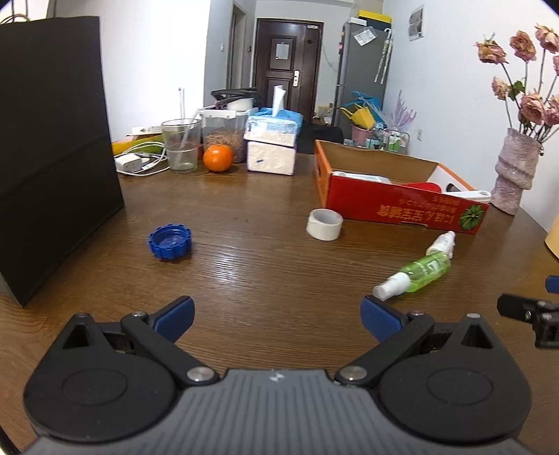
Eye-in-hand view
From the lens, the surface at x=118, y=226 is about 339 mm away.
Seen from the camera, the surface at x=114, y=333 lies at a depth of 79 mm.
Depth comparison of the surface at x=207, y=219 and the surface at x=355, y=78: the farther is the surface at x=355, y=78.
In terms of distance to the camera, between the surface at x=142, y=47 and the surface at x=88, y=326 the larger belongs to the surface at x=142, y=47.
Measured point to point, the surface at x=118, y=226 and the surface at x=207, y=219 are 139 mm apart.
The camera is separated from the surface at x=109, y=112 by 2514 mm.
